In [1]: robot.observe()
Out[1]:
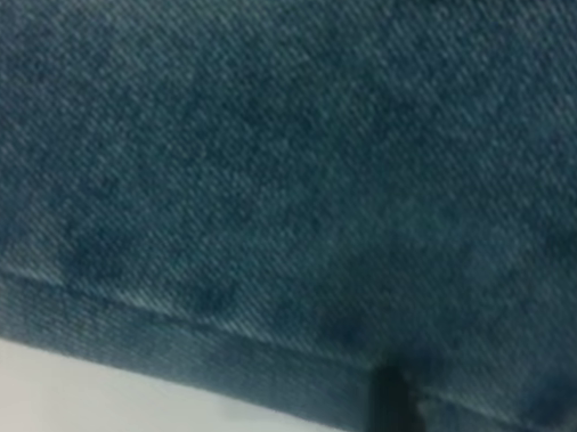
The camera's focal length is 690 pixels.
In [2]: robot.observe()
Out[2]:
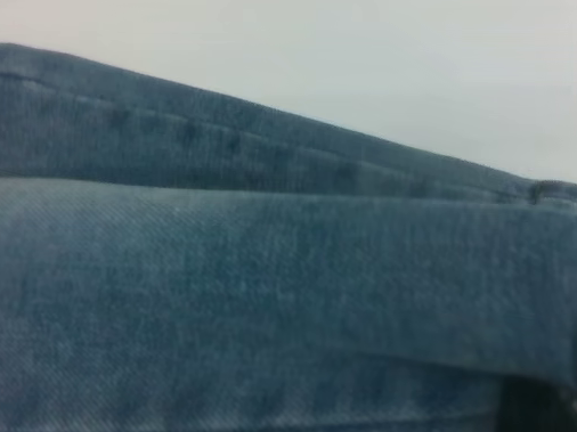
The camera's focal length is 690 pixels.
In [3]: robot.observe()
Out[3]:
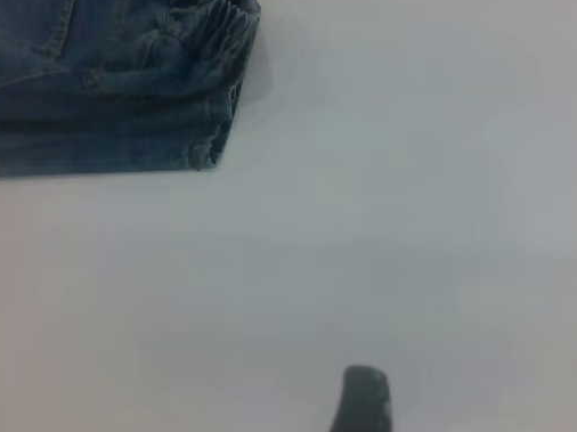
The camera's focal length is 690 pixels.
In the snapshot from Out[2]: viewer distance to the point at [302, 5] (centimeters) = 33.3
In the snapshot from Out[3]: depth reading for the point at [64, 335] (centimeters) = 44.0
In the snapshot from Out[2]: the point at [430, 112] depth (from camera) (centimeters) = 29.6
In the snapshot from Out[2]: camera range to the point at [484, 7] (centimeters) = 31.9
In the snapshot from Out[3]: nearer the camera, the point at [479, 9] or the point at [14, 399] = point at [14, 399]
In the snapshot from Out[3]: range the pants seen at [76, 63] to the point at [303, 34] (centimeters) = 18.2
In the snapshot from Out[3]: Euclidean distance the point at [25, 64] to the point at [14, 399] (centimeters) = 26.6
